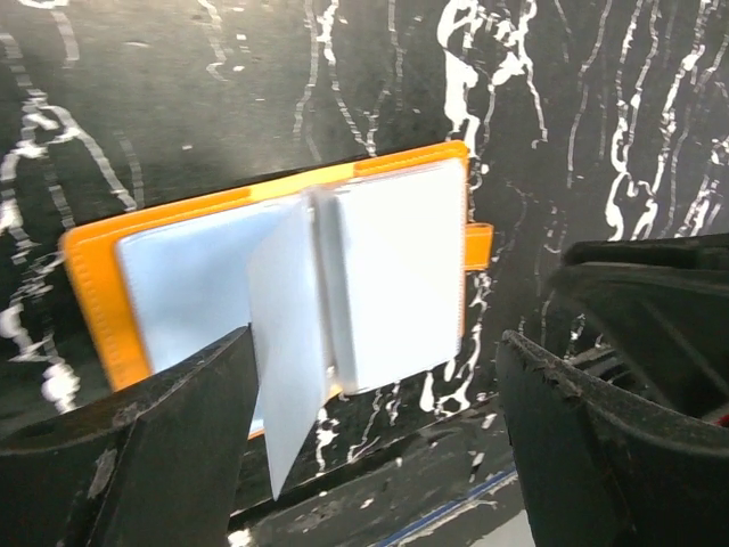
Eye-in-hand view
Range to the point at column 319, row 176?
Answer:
about 7.2 inches
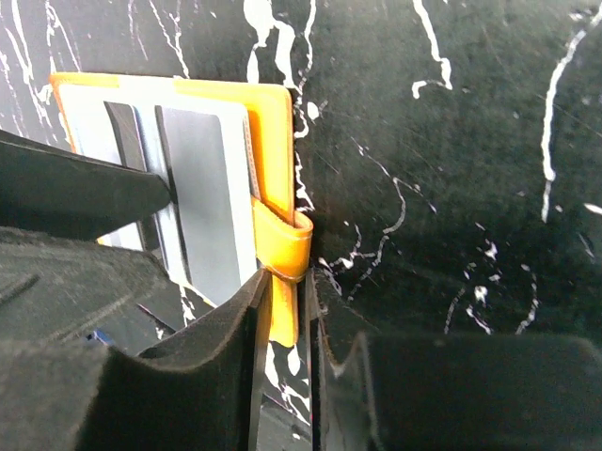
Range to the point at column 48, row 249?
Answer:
about 4.4 inches
